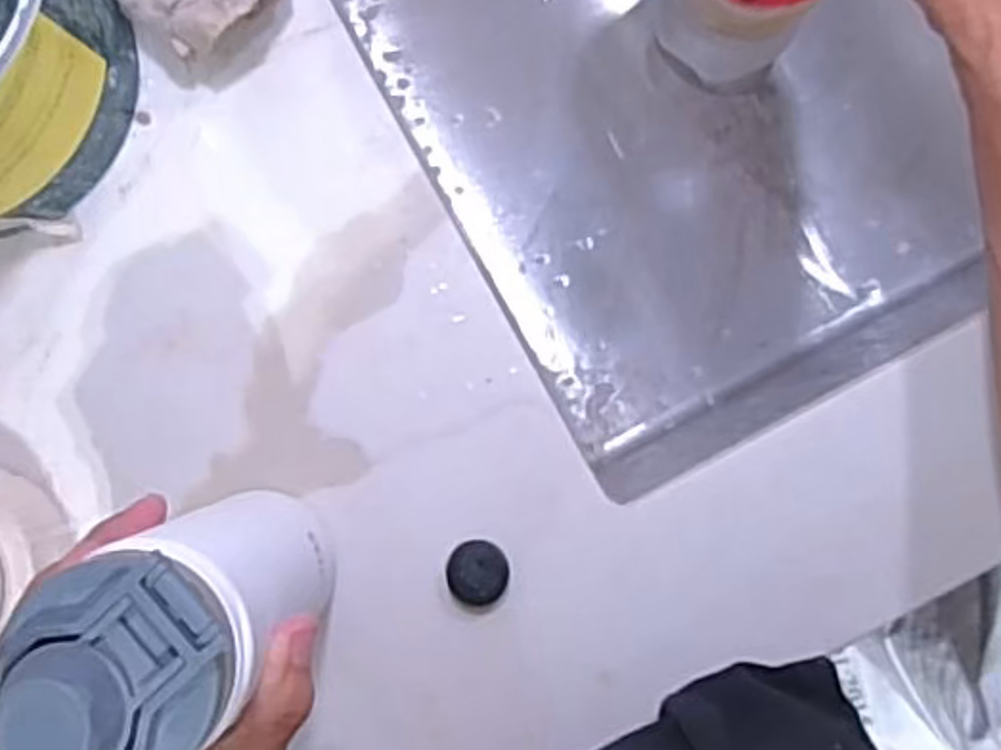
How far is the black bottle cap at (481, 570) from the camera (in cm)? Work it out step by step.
Edges: (477, 539), (477, 611)
Physical span ≈ 3.4 cm
Apparent span = 611 - 539 = 72 px
Focal length ≈ 1060 px
Distance from the camera = focal length × physical span / apparent span = 1060 × 3.4 / 72 = 50.1 cm
